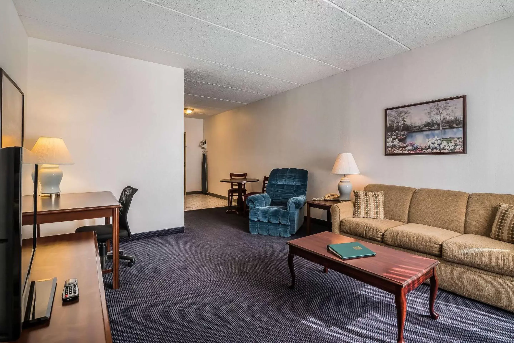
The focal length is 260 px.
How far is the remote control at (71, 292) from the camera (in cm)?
98.7
